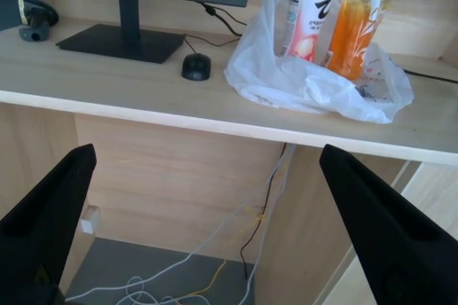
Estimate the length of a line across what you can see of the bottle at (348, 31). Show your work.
Actual size ≈ 6.2 cm
Opposite edges: (335, 26), (370, 40)
Size in the image = sqrt((370 - 335)^2 + (40 - 26)^2) = 38 px
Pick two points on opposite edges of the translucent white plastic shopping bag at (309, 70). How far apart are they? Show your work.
Actual size ≈ 28.2 cm
Opposite edges: (242, 37), (395, 112)
Size in the image = sqrt((395 - 242)^2 + (112 - 37)^2) = 170 px
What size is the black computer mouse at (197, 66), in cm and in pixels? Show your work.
Actual size ≈ 4.9 cm
Opposite edges: (183, 66), (210, 66)
Size in the image = 210 - 183 = 27 px
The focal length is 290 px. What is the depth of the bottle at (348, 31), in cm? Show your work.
Distance = focal length * actual size / size in the image = 290 * 6.2 / 38 = 47.3 cm
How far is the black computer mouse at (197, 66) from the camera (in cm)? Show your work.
Distance = focal length * actual size / size in the image = 290 * 4.9 / 27 = 52.6 cm
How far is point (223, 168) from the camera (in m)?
1.049
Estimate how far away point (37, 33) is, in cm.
60.7
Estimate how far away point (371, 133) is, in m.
0.406
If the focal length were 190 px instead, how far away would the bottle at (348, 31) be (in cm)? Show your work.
Distance = focal length * actual size / size in the image = 190 * 6.2 / 38 = 31.0 cm
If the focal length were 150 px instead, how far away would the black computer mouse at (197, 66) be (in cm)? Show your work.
Distance = focal length * actual size / size in the image = 150 * 4.9 / 27 = 27.2 cm
